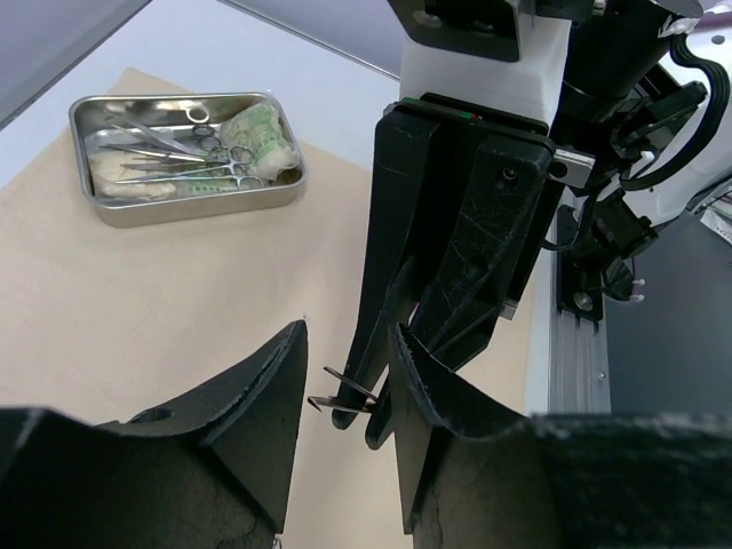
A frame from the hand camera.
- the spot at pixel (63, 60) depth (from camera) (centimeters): 56.6
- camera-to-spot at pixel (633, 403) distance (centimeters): 57.1
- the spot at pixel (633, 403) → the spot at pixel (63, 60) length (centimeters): 85.0
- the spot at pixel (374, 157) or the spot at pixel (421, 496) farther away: spot at pixel (374, 157)
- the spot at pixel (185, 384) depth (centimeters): 42.0
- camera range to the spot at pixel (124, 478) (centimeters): 4.3
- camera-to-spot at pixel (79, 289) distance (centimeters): 43.4
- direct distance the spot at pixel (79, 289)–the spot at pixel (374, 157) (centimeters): 38.7
